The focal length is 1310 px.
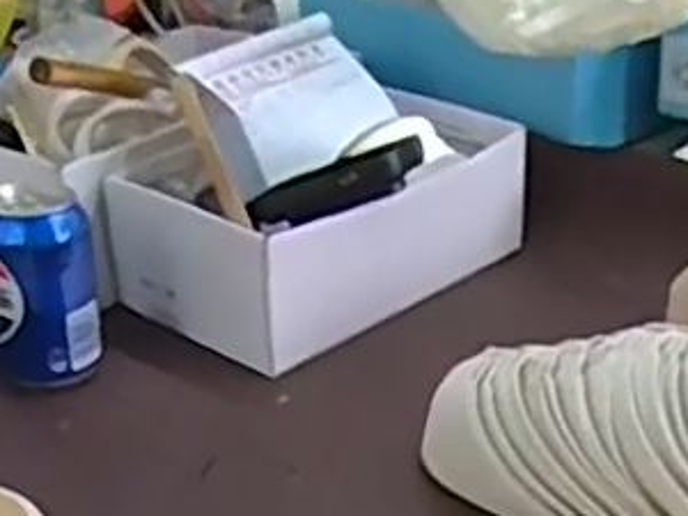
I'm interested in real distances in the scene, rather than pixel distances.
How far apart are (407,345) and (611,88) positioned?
282 millimetres

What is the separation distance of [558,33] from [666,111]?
0.563 ft

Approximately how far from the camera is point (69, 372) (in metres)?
0.78

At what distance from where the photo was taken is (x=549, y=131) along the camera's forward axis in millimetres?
988

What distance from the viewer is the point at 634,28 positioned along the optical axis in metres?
0.84

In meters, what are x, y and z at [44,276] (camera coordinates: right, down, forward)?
(-0.173, 0.011, 0.756)

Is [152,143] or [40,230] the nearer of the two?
[40,230]

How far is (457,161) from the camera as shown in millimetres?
838

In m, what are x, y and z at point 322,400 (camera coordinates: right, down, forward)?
(-0.013, 0.084, 0.770)

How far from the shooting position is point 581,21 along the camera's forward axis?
83.4 centimetres

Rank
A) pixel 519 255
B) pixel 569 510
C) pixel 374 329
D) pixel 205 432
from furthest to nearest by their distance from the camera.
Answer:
1. pixel 519 255
2. pixel 374 329
3. pixel 205 432
4. pixel 569 510

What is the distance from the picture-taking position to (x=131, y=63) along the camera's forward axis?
1.03 metres

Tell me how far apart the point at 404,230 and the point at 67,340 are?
0.715 ft

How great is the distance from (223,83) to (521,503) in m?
0.43

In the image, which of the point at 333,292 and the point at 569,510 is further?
the point at 333,292

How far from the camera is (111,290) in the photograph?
874 millimetres

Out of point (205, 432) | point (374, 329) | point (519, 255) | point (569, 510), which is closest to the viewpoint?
point (569, 510)

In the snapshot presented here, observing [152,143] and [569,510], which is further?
[152,143]

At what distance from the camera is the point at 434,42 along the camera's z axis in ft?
3.35

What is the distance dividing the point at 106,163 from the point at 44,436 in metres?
0.19

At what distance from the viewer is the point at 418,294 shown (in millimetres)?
867

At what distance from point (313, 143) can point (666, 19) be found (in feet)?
0.83

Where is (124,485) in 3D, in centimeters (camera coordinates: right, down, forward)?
(-11.7, 12.1, 69.5)
